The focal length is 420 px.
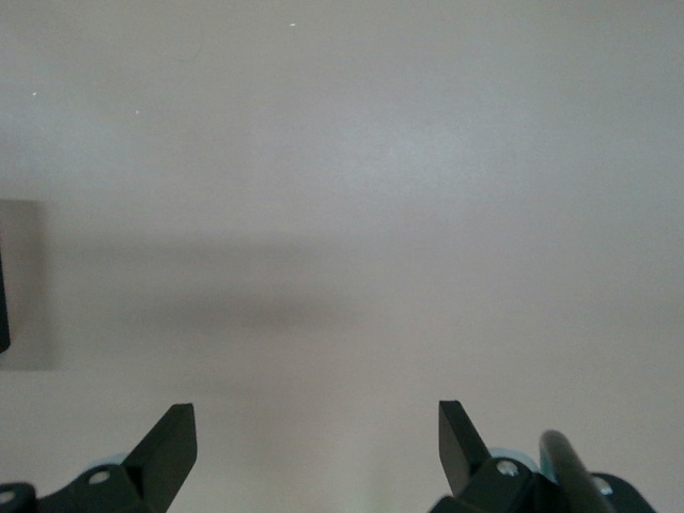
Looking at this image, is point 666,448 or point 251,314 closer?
point 251,314

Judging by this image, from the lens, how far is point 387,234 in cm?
59.0

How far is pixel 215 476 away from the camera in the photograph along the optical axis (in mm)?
649

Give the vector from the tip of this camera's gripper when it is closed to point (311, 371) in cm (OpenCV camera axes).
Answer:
(-3.9, 11.1, 45.8)

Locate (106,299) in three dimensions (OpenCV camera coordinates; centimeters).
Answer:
(-34.9, 6.1, 60.1)

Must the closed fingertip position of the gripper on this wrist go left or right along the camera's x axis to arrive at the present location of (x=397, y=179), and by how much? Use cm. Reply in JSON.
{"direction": "right", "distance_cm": 8.4}

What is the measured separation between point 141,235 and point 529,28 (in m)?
0.604

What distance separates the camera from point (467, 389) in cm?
62.9

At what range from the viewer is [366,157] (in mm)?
573

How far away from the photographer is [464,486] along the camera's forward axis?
4.45 inches

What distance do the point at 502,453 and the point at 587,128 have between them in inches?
19.48

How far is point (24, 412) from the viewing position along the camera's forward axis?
0.627 metres

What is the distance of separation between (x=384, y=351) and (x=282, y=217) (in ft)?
0.811

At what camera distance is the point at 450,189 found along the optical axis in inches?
22.86

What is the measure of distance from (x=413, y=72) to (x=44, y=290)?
60.9cm

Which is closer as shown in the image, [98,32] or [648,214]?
[98,32]

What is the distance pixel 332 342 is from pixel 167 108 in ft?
1.319

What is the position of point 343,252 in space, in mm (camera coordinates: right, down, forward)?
(-2, -8, 594)

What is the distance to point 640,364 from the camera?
625 millimetres

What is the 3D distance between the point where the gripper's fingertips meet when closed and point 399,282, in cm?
44.8

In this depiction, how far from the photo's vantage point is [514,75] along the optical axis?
21.91 inches

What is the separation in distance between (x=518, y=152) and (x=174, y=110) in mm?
477

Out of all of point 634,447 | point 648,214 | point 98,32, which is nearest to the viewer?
point 98,32

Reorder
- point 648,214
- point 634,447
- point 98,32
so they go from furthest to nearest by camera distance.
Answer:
point 634,447 > point 648,214 > point 98,32

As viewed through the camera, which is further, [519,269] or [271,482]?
[271,482]

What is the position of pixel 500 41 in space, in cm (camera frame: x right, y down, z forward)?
(20.9, -29.1, 54.9)

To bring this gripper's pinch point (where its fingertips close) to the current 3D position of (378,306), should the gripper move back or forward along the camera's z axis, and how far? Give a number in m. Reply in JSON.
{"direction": "forward", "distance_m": 0.443}
